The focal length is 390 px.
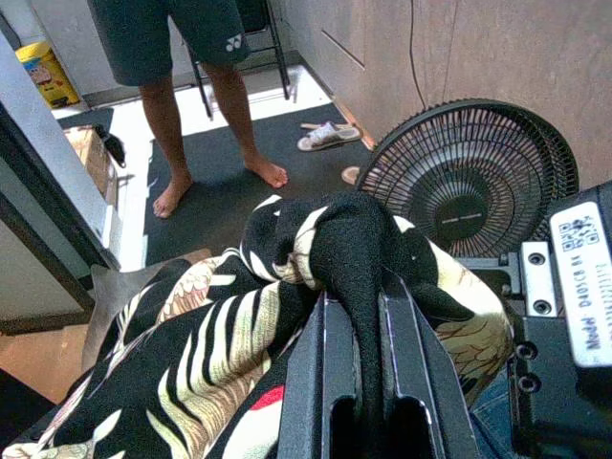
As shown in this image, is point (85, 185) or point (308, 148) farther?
point (308, 148)

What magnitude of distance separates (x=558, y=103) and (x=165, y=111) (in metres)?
0.934

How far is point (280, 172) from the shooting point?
4.007 feet

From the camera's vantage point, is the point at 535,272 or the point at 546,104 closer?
the point at 535,272

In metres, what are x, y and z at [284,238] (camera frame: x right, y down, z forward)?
(-0.007, 0.003, 0.110)

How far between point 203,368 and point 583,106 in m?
0.683

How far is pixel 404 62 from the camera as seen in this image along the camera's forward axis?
1.004 metres

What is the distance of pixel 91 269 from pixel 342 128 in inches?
35.86

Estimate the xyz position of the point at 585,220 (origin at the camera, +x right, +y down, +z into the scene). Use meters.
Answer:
(0.089, -0.003, 0.126)

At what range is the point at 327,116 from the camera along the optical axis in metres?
1.473

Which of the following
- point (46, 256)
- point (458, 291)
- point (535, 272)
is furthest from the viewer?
point (46, 256)

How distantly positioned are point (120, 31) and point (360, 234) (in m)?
1.067

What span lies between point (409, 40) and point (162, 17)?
0.606 m

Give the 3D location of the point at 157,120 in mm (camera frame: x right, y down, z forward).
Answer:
(-427, -304, 1100)

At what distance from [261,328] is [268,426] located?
30 millimetres

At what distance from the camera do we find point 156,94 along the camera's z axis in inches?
41.50

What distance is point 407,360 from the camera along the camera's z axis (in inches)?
2.82

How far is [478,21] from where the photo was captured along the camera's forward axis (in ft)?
2.407

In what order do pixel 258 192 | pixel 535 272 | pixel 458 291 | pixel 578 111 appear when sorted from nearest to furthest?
pixel 458 291 → pixel 535 272 → pixel 578 111 → pixel 258 192

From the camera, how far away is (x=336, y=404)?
0.067m

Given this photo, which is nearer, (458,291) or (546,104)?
(458,291)

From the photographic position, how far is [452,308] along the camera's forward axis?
109 mm

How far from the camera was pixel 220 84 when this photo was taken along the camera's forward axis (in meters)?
1.090
